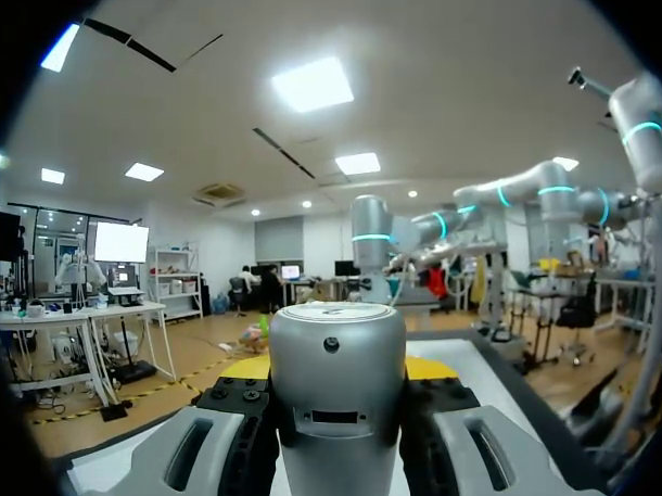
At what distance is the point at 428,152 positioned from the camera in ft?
9.572

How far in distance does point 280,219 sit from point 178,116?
4.196m

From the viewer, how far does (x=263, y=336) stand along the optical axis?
2.587 meters

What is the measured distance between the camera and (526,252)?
3982 millimetres

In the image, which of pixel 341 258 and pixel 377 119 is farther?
pixel 341 258

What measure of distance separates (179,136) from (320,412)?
10.145 feet

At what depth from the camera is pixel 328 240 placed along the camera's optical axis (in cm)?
560.0

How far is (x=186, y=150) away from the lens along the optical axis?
2437 mm

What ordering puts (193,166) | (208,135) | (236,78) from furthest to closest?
(193,166) > (208,135) > (236,78)

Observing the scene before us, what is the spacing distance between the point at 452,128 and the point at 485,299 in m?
2.010

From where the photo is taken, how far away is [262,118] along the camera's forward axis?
2147 millimetres

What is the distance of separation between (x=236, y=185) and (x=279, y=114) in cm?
214.1

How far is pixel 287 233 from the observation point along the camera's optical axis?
229.25 inches

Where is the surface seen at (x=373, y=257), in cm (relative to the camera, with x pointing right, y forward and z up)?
(10.7, 56.6, -2.4)

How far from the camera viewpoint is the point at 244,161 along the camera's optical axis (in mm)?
3042

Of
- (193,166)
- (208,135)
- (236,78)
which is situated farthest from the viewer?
(193,166)

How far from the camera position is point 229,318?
14.488 ft

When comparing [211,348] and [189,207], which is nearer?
[211,348]

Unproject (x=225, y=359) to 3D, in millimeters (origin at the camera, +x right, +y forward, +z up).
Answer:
(-1248, 2243, -1277)

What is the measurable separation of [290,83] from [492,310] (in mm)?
2867

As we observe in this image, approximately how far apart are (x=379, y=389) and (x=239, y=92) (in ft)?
7.811

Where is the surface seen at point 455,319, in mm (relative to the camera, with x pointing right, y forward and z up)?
(2211, 3535, -1267)

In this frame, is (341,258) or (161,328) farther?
(341,258)
